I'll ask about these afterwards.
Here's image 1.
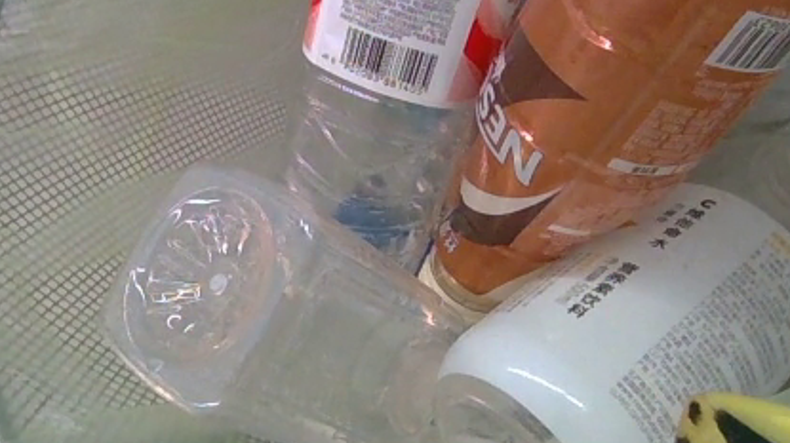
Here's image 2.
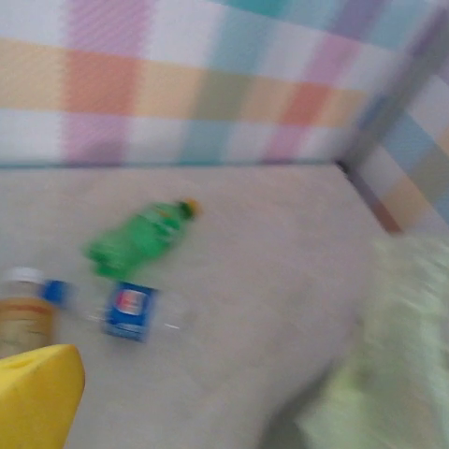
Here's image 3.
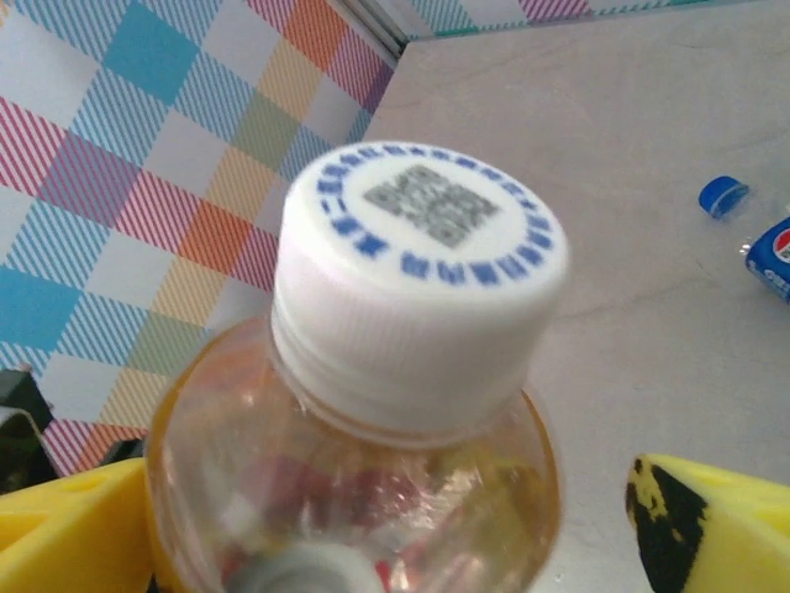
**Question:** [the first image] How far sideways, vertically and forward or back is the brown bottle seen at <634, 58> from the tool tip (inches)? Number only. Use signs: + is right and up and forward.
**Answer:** [3.0, 0.7, 3.7]

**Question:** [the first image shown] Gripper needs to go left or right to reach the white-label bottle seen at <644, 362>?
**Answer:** right

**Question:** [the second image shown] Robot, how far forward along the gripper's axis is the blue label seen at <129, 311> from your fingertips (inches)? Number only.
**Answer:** 8.9

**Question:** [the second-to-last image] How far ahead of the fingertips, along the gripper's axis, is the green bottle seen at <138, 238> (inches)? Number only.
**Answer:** 12.2

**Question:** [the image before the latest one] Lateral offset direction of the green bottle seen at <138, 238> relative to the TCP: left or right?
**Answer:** left

